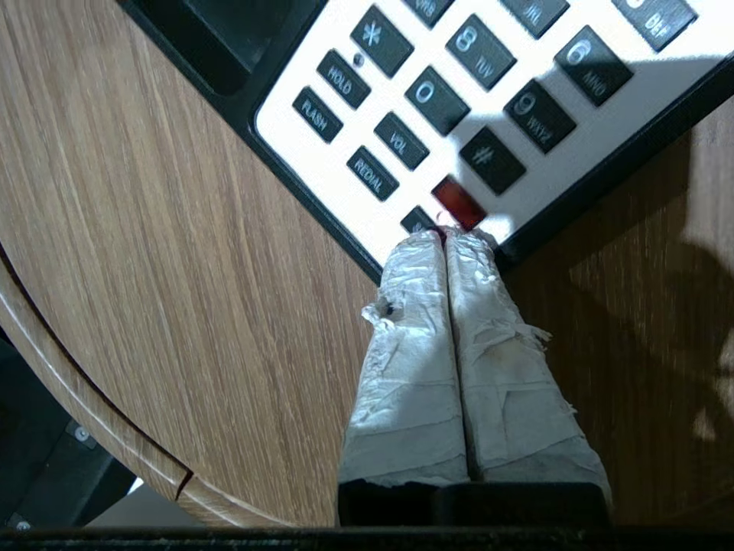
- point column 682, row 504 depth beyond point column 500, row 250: 3.6cm
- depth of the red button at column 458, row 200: 12.7cm
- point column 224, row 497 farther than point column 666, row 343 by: 8.0cm
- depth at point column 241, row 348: 21.0cm
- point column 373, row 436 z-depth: 7.7cm
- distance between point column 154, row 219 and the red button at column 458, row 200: 13.8cm
